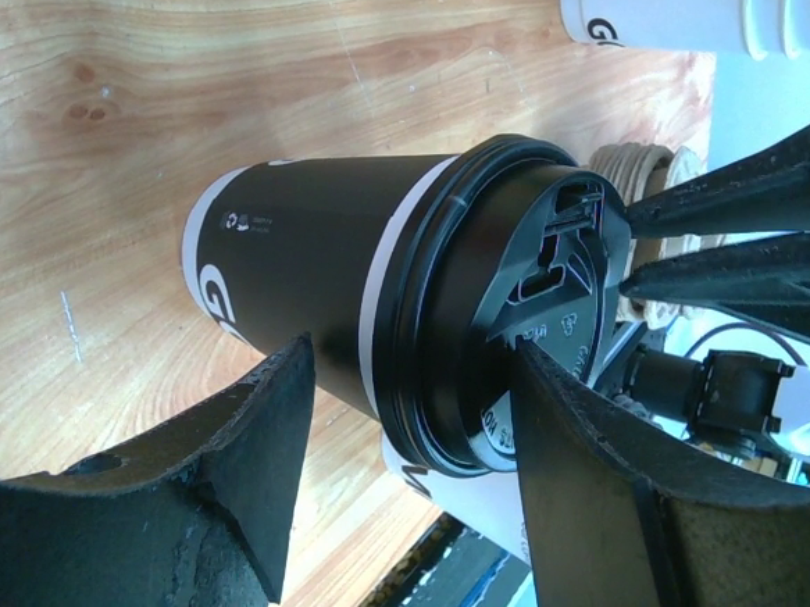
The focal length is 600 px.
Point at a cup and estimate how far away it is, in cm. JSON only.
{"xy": [428, 259], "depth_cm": 12.4}
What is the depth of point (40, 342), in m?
0.170
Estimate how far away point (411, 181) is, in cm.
13.9
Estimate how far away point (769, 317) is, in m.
0.166
